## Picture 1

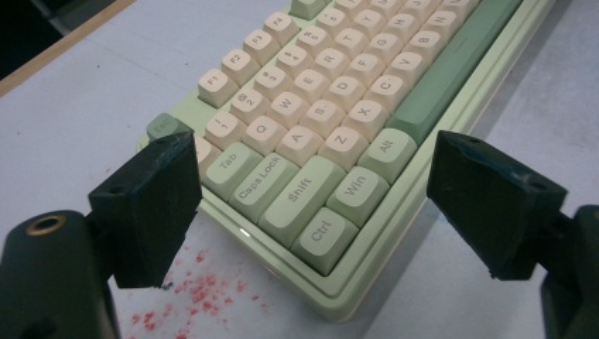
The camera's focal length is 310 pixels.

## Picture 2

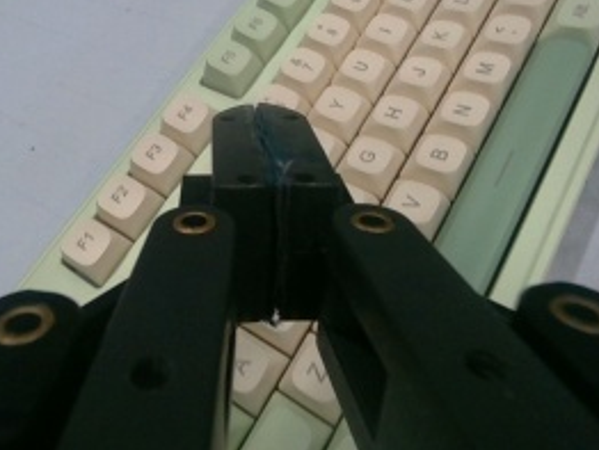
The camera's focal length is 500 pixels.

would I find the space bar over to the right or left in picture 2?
Right
